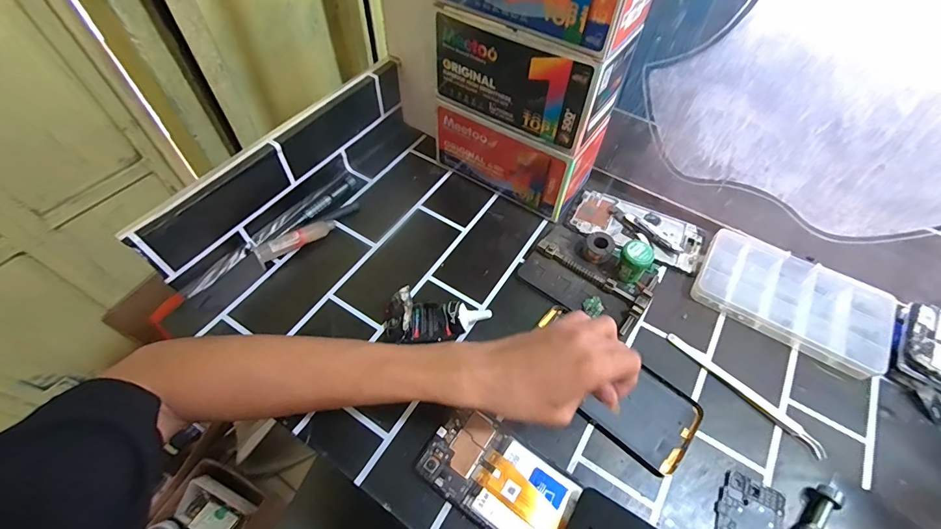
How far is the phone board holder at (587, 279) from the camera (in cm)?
44.2
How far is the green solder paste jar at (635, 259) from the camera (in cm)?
42.8
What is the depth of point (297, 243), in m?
0.445
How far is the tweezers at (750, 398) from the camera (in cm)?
38.6
